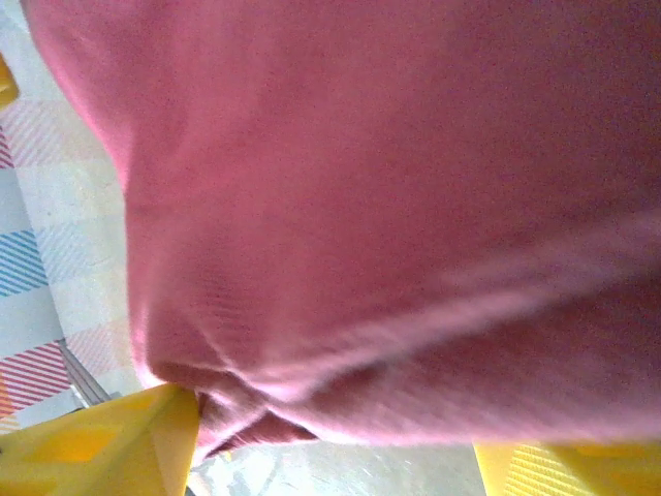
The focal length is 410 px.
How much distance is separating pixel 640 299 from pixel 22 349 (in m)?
0.739

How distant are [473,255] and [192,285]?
6.9 centimetres

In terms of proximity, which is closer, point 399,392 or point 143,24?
point 399,392

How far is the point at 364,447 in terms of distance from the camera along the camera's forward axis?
0.136m

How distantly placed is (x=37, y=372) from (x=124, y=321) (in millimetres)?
430

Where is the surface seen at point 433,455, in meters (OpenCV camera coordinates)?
(0.030, 0.058, 0.114)

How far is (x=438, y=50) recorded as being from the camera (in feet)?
0.247

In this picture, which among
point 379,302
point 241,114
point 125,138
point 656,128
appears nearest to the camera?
point 656,128

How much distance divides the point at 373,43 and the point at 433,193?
3.3 centimetres

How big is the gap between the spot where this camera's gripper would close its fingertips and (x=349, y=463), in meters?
0.066

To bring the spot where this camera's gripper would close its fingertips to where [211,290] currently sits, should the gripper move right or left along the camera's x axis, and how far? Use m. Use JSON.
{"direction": "left", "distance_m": 0.030}

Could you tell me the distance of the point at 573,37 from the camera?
0.212ft

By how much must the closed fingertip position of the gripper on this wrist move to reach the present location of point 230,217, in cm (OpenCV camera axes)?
(-2.6, -4.3, 1.2)

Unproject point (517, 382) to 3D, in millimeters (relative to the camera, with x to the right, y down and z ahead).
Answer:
(33, 23, 69)

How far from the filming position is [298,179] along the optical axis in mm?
95

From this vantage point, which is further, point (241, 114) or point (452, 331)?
point (241, 114)

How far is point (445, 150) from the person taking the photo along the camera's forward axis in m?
0.077

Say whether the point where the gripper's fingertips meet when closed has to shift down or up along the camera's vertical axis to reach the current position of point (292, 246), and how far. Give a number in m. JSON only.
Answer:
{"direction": "up", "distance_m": 0.036}

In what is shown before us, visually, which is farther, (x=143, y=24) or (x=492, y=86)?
(x=143, y=24)

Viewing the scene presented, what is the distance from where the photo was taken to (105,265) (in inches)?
12.27

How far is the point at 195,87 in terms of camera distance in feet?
0.369

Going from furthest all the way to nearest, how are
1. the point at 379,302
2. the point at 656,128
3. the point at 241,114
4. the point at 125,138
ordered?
the point at 125,138, the point at 241,114, the point at 379,302, the point at 656,128

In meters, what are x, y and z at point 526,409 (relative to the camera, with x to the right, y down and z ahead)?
(0.034, 0.027, 0.068)

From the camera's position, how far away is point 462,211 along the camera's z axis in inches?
2.96

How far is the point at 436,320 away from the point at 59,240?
1.471ft

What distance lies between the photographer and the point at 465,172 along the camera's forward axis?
7.5cm
